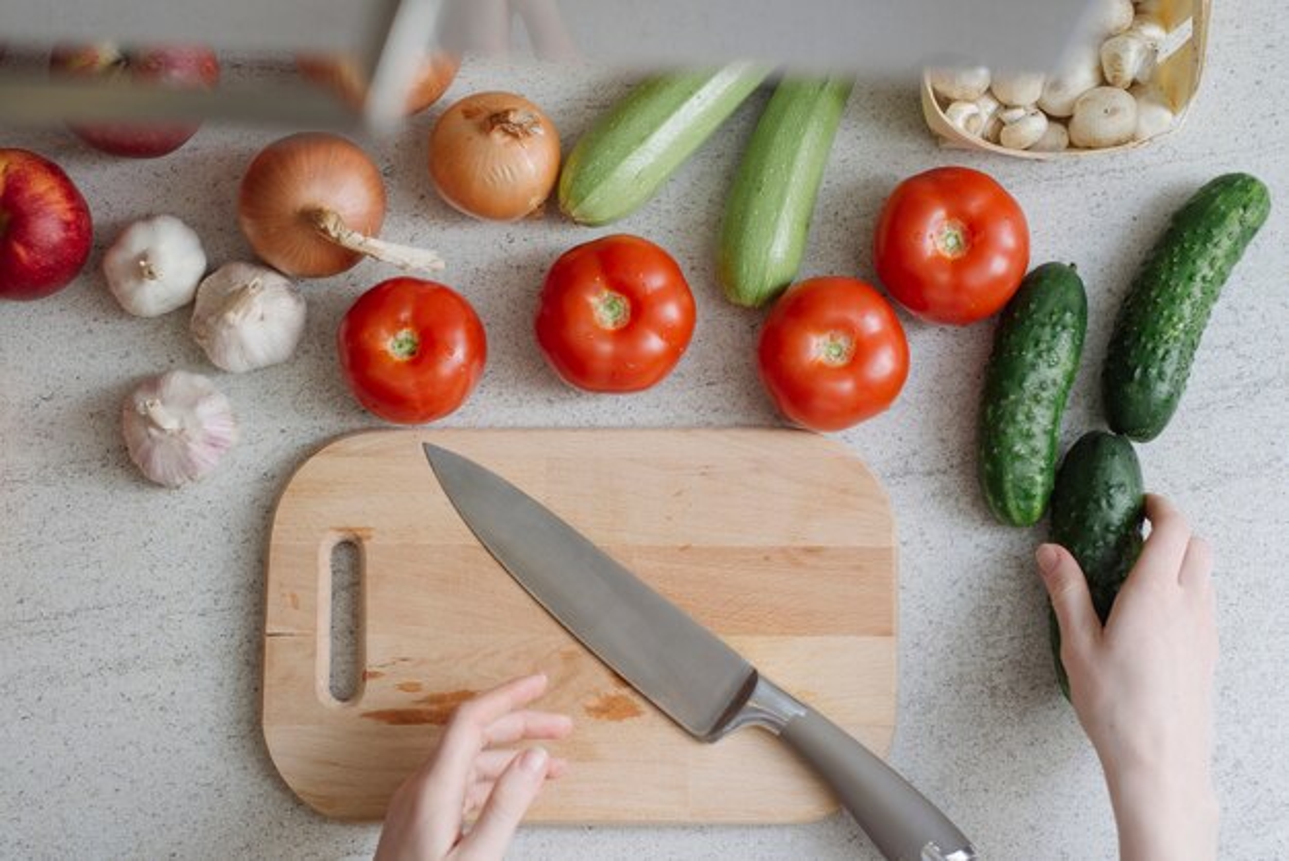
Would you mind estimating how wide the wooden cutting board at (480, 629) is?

Looks like 18.8 centimetres.

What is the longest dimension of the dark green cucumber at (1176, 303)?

Maybe 13.7 centimetres.

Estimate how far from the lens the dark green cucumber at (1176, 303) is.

I'd estimate 99.5 centimetres.

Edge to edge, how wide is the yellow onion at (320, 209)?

I'd say 6.9 centimetres.

